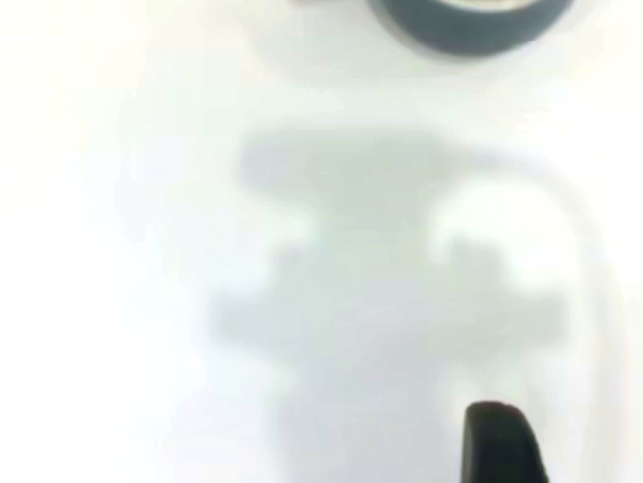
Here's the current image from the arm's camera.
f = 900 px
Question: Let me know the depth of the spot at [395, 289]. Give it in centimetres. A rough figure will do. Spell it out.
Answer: forty-three centimetres

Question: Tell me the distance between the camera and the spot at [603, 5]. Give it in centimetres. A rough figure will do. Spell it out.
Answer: forty-one centimetres

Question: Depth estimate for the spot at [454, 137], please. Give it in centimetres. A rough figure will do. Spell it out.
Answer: forty-two centimetres

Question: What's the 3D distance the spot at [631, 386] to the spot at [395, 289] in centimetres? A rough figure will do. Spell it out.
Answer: twelve centimetres

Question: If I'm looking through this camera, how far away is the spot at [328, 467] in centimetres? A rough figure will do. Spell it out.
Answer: forty-three centimetres

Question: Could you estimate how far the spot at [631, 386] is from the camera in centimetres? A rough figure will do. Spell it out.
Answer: forty-two centimetres

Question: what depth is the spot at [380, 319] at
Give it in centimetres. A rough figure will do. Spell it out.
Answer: forty-three centimetres

